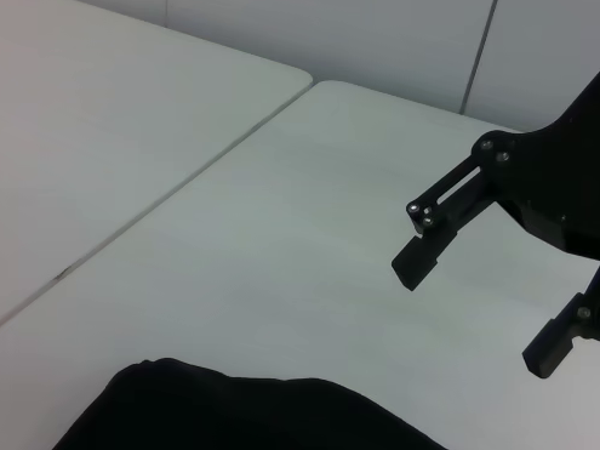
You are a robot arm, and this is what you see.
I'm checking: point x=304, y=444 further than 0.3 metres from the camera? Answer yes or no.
yes

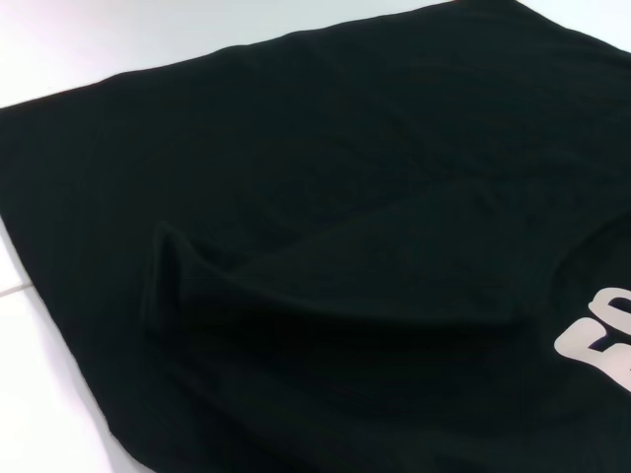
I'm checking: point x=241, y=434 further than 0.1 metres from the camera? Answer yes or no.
yes

